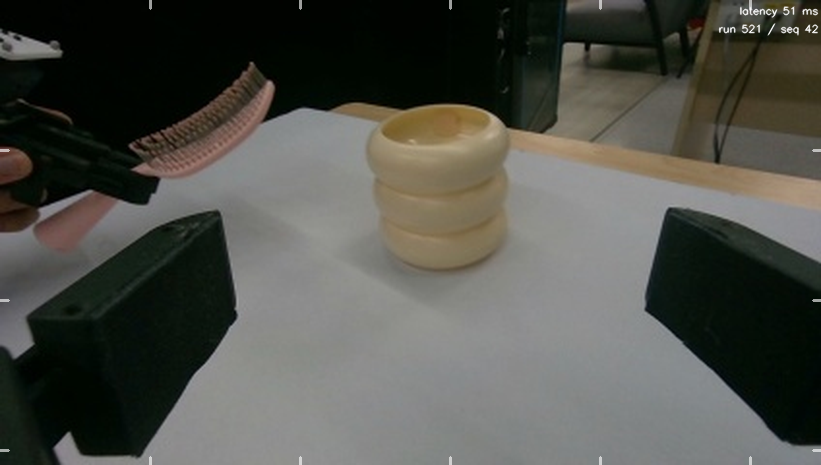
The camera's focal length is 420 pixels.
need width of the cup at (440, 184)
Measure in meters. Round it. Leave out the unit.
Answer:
0.09
